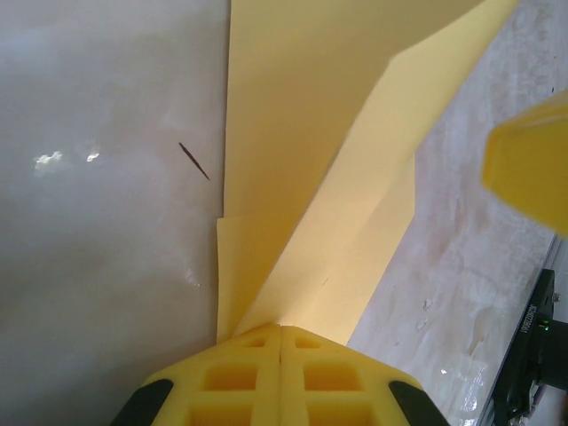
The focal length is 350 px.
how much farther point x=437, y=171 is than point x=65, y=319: 11 cm
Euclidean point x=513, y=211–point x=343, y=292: 24 cm
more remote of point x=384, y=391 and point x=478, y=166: Point x=478, y=166
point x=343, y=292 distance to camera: 11 cm
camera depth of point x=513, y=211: 28 cm
